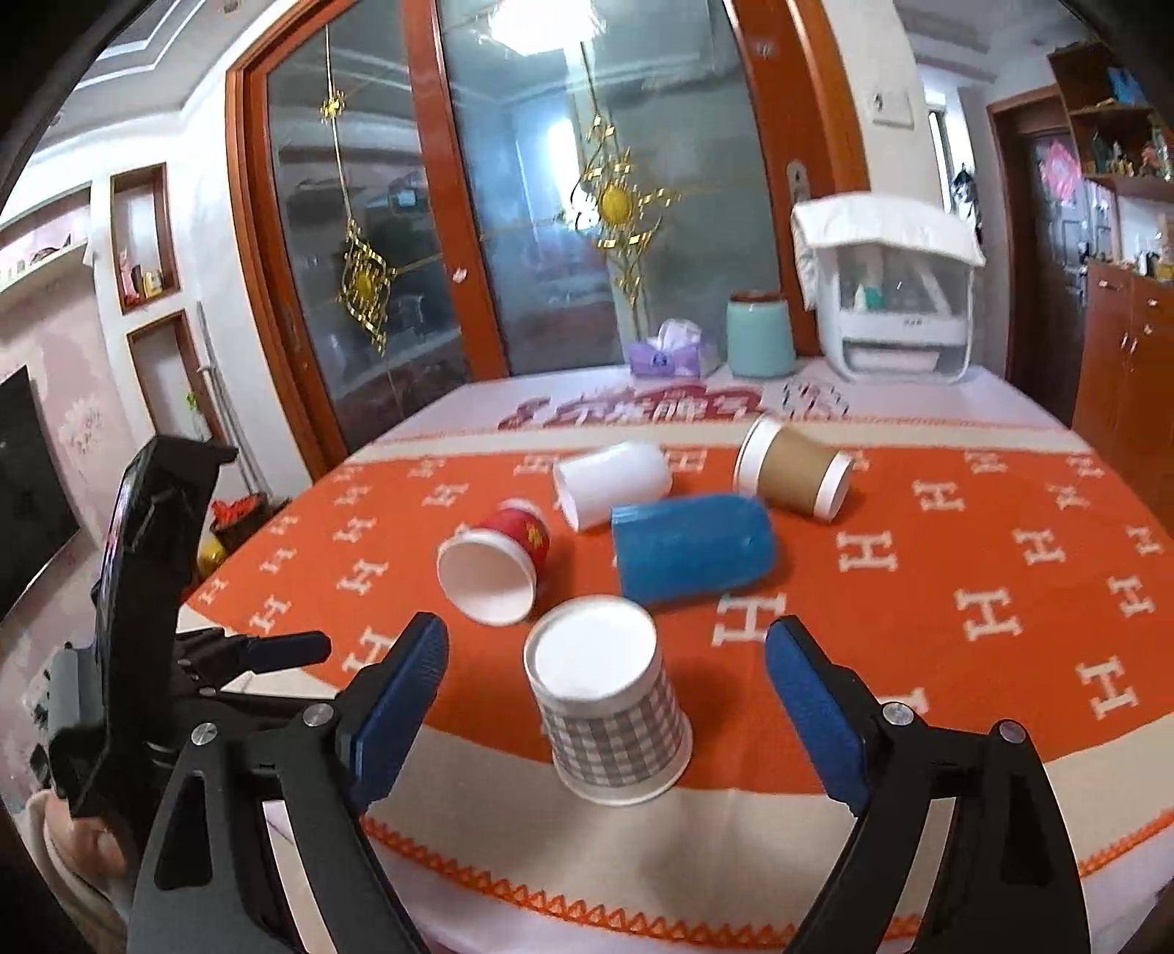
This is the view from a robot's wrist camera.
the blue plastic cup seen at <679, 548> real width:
6.5 centimeters
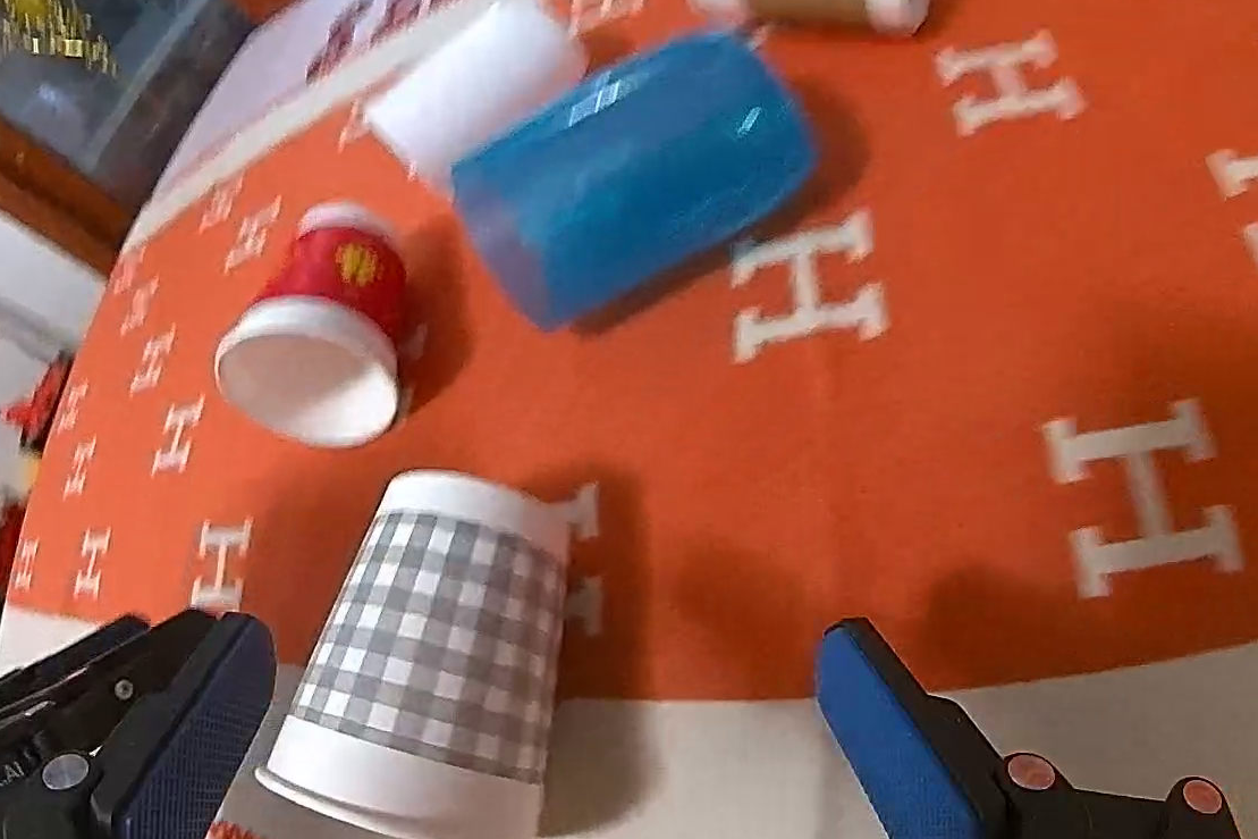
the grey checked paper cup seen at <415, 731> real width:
5.8 centimeters
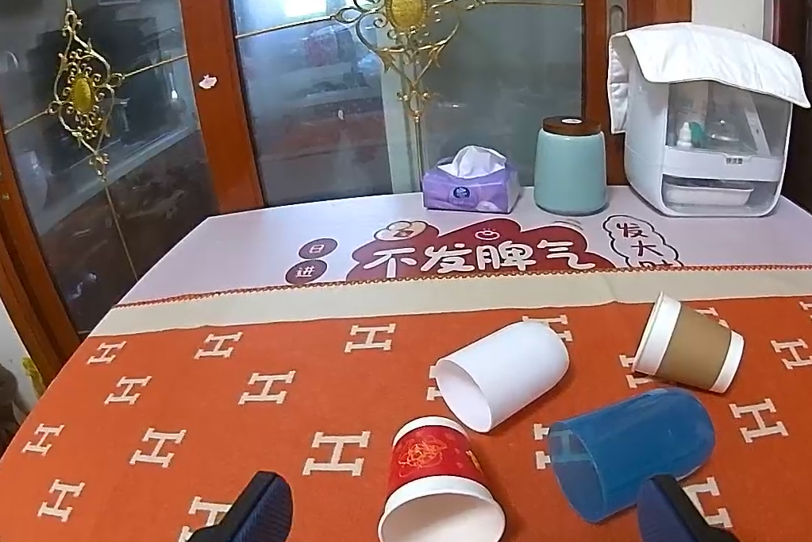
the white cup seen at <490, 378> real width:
6.1 centimeters
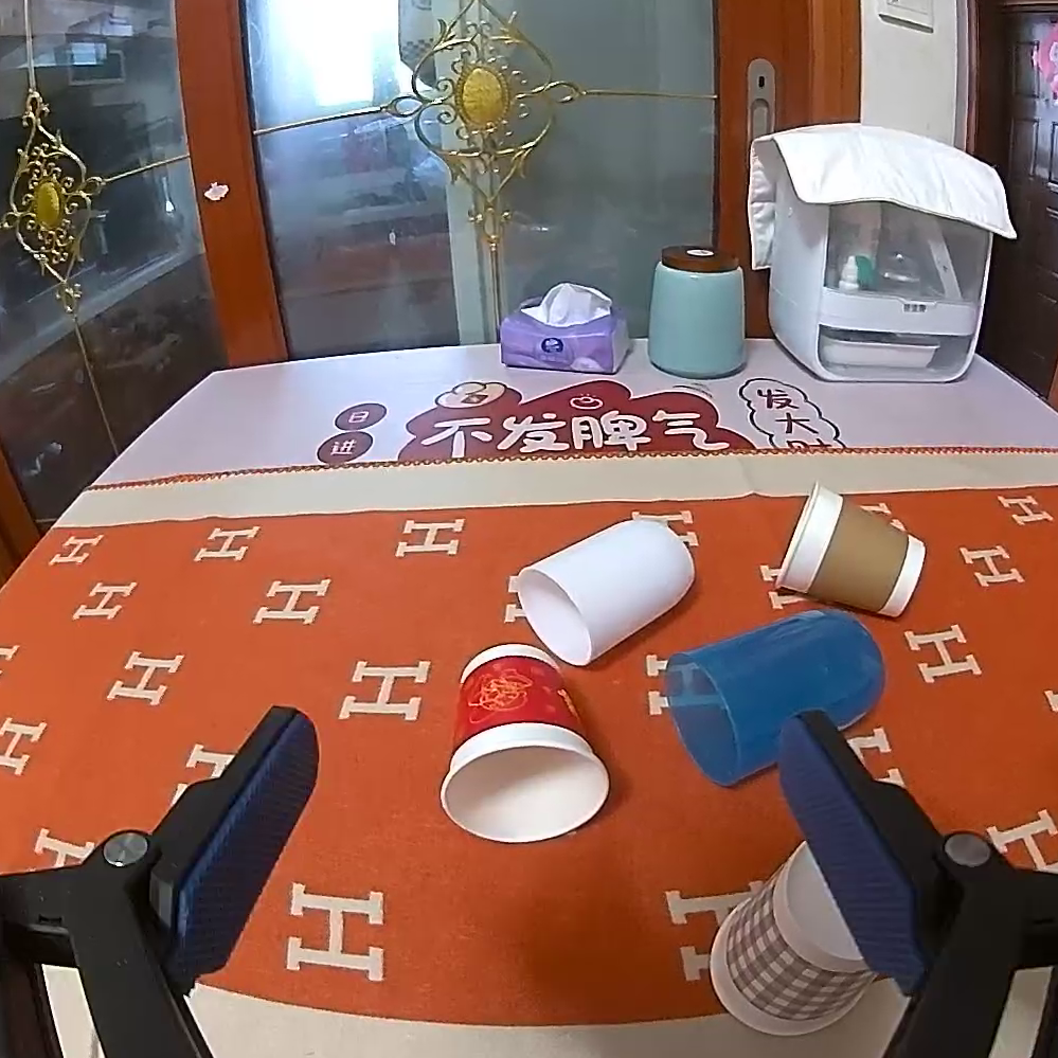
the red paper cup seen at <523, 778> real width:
6.2 centimeters
